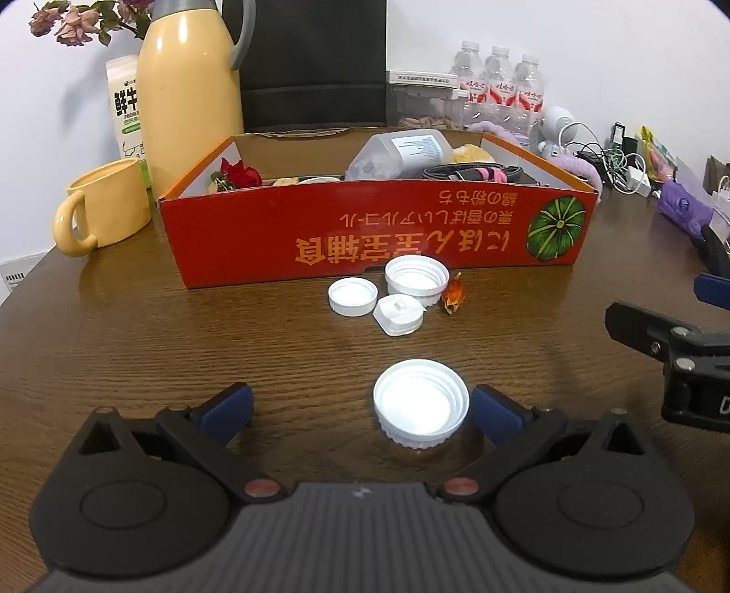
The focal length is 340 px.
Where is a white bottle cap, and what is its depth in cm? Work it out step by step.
Position in the image: (353, 297)
Endpoints: (328, 296), (377, 296)
Size in the image = 377 − 328 = 49 px
True size ≈ 2.9 cm
Depth = focal length × true size ÷ size in the image = 340 × 2.9 ÷ 49 = 20.1 cm
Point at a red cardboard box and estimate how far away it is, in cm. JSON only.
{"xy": [346, 227], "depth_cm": 21.2}
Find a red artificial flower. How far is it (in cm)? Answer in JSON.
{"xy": [242, 175], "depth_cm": 26.7}
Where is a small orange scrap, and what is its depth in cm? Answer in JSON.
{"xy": [452, 295], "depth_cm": 20.5}
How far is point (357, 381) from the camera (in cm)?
16.6
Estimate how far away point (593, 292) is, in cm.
23.0
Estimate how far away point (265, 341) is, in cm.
18.7
